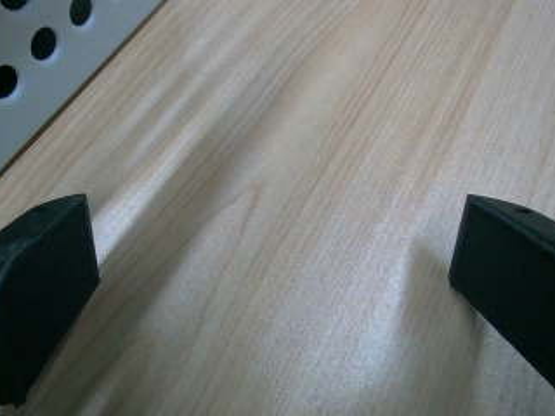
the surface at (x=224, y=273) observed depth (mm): 97
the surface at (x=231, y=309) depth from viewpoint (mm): 93
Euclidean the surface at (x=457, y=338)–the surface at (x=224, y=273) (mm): 59
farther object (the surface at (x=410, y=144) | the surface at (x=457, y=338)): surface at (x=410, y=144)
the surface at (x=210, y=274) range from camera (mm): 96
